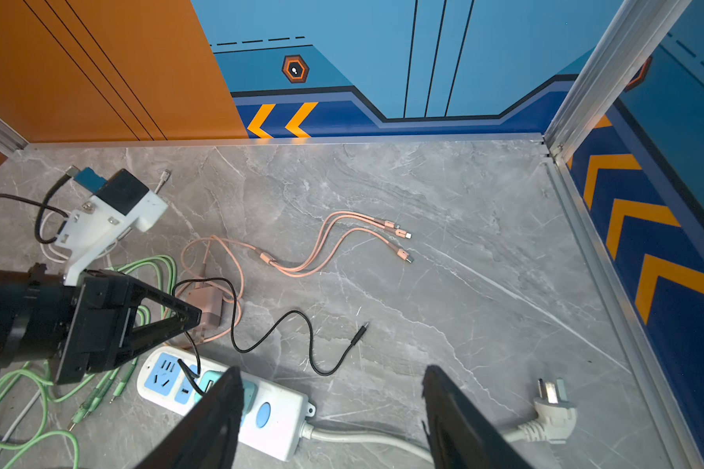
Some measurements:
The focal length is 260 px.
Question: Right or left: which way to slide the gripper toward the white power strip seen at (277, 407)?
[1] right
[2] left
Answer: [2]

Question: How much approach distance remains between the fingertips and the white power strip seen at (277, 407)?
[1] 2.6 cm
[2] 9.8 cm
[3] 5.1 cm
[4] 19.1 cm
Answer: [2]

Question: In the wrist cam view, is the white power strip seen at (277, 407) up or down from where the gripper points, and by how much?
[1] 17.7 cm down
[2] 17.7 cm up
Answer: [1]

